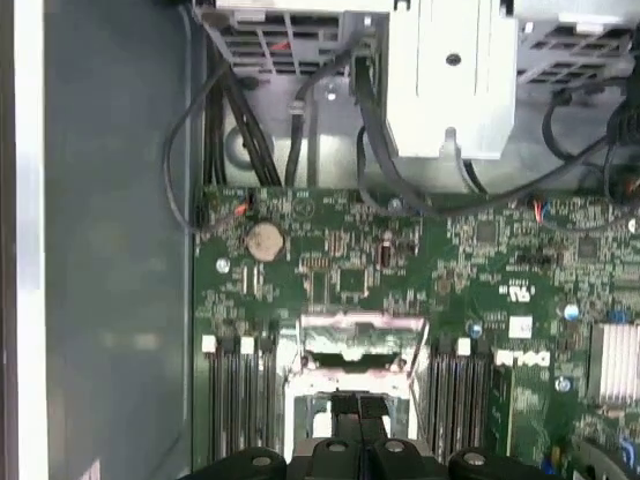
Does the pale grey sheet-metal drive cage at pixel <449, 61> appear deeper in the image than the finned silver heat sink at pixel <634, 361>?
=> No.
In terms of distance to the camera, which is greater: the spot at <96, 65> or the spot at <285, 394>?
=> The spot at <285, 394>.
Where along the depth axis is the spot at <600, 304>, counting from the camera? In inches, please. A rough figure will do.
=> 10 inches.
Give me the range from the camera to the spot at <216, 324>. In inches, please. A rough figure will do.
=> 10 inches.
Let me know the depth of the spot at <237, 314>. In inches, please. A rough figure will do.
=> 10 inches.
